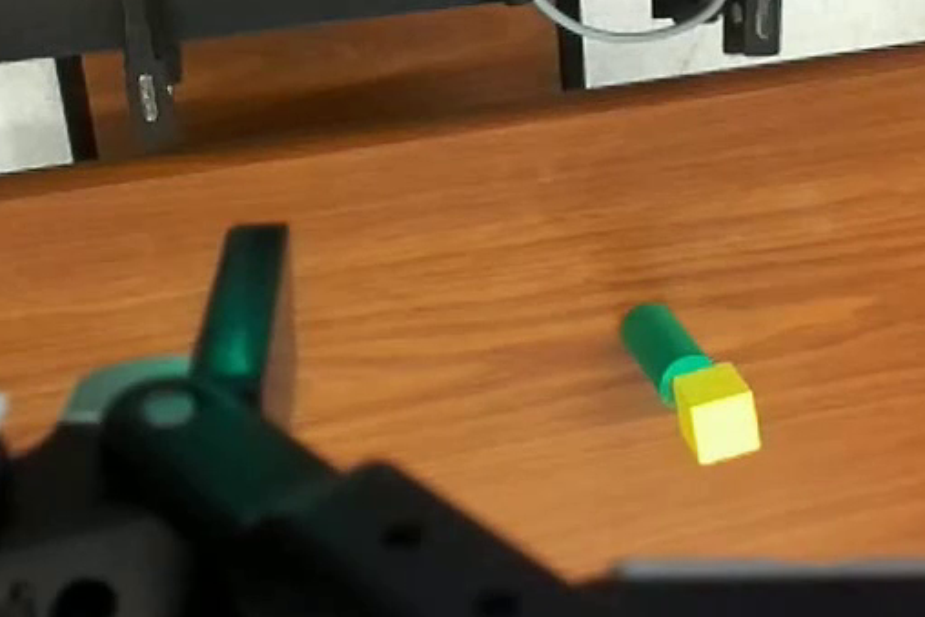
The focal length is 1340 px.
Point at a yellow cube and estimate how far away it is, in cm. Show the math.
Pixel: (714, 401)
Opposite edges: (705, 368), (729, 458)
Apparent size = √((729 - 705)² + (458 - 368)²) = 93 px
Physical size ≈ 4.1 cm
Distance from the camera = focal length · physical size / apparent size = 1340 · 4.1 / 93 = 59.1 cm
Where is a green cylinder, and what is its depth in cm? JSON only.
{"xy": [658, 341], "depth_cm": 65.9}
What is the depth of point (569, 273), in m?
0.67
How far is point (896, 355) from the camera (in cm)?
71.8
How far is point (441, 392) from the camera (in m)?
0.68
